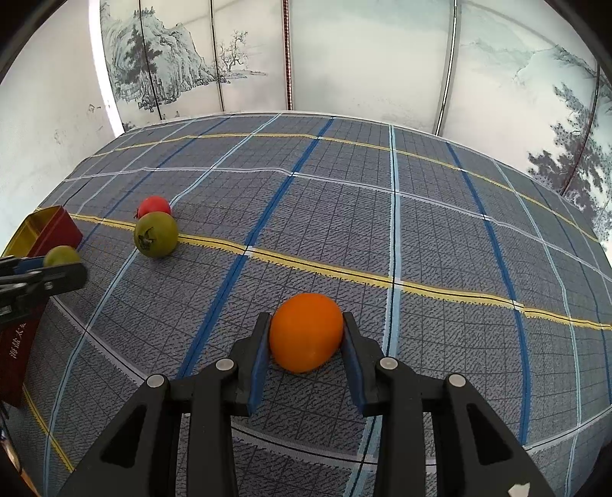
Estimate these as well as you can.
Q: Distance of point (205, 260) from the lens?
A: It's about 16 cm away.
Q: Give me the depth of point (331, 198).
A: I'd say 20 cm.
Q: Of point (174, 167) and point (266, 459), which lies nearer to the camera?
A: Point (266, 459) sits closer.
Q: How far away from the viewer does point (265, 422) sit?
A: I'd estimate 9 cm.
Q: distance from camera to point (448, 302)?
A: Its depth is about 13 cm.
Q: Estimate the camera's range to point (438, 259).
A: Around 15 cm.
